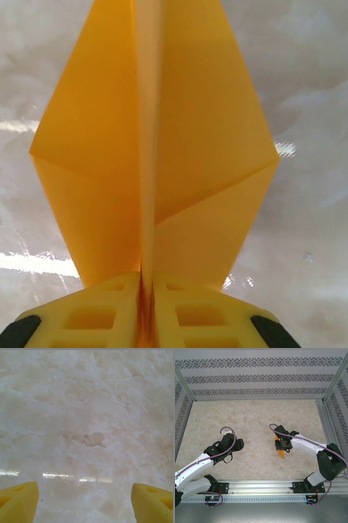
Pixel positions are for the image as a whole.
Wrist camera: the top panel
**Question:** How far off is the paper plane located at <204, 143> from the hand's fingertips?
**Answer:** 49 millimetres

